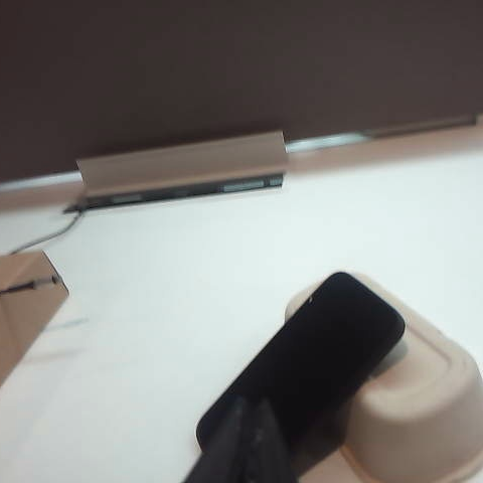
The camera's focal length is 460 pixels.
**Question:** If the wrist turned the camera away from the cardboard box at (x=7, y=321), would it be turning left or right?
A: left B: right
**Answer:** B

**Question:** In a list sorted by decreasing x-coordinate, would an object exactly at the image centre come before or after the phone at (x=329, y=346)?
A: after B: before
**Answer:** A

